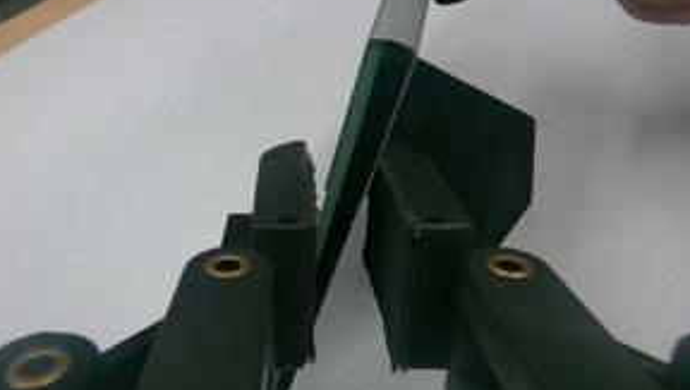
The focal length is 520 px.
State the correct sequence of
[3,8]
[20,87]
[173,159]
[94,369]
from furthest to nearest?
[3,8], [20,87], [173,159], [94,369]

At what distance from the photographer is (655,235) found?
0.794 ft

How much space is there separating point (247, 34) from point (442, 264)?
34.4 centimetres

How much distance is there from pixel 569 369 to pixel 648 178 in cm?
24.7

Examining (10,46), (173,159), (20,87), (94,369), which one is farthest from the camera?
(10,46)

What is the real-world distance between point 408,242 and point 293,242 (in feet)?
0.060

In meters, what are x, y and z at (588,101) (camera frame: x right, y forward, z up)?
(0.142, 0.318, 0.055)

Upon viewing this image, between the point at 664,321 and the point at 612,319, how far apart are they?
0.019 meters

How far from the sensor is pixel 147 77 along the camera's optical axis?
13.73 inches

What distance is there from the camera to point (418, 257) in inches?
3.26

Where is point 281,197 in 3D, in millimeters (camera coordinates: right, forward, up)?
(-11, 92, 0)

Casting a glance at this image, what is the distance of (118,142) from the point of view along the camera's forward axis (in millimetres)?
298

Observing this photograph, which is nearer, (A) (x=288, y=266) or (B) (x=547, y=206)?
(A) (x=288, y=266)

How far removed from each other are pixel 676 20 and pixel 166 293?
261 mm

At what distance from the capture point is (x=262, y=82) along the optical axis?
0.341 m

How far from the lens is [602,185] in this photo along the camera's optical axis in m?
0.266

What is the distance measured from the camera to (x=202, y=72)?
1.151 ft

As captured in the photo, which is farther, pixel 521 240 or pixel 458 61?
pixel 458 61

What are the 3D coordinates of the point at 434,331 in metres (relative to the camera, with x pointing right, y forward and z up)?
(0.015, 0.088, -0.023)

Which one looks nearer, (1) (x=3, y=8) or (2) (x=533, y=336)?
(2) (x=533, y=336)

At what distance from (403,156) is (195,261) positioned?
0.164 feet

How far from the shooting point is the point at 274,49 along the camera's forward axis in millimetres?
374

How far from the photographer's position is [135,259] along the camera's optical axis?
23.5cm
